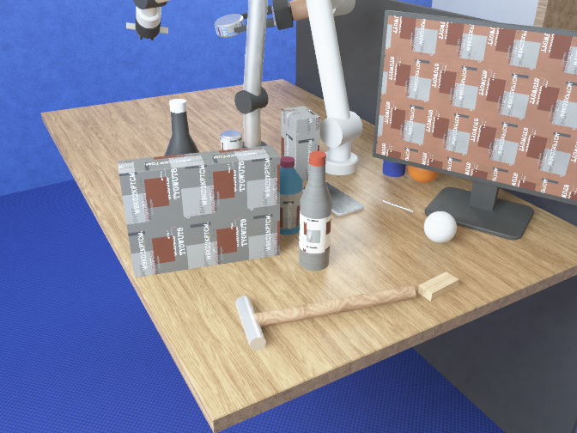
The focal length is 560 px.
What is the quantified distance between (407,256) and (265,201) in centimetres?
31.3

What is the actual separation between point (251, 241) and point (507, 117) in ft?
1.958

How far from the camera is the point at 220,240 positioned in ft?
3.534

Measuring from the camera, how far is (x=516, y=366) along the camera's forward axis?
1604 millimetres

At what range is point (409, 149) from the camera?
1321mm

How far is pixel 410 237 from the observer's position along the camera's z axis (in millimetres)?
1199

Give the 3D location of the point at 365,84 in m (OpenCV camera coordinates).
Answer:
(0.264, -0.453, 1.919)

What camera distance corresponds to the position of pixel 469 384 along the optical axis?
71.14 inches

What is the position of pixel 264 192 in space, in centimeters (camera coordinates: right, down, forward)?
(-4.4, -4.4, 105.6)

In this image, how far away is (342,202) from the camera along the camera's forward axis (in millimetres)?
1321

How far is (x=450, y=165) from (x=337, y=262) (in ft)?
1.258

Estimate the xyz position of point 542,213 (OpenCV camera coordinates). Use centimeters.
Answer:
(59.3, -0.7, 129.8)

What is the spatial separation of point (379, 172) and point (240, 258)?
1.795 ft

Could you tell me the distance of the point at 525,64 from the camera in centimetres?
110.7

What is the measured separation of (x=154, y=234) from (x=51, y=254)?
1750 millimetres

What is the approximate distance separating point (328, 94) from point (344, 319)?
2.159ft

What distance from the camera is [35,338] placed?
6.813ft

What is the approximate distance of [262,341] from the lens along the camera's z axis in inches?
34.89
